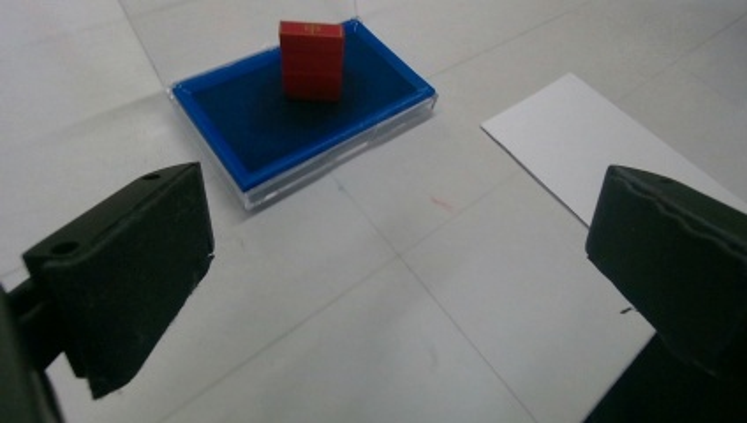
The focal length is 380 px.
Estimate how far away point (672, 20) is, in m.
0.35
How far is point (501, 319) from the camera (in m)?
0.18
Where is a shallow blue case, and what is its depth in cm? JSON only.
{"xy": [279, 138], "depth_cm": 20.6}
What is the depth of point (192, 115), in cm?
20.7
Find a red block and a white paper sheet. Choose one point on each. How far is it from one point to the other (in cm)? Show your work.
Red block: pixel (312, 41), depth ~ 19.4 cm
White paper sheet: pixel (569, 136), depth ~ 25.4 cm
Offset in the image plane ~ 16.6 cm
Depth offset = 25.4 - 19.4 = 6.0 cm
Straight-line distance = sqrt(offset in the image plane**2 + depth offset**2) = sqrt(16.6**2 + 6.0**2) = 17.7 cm
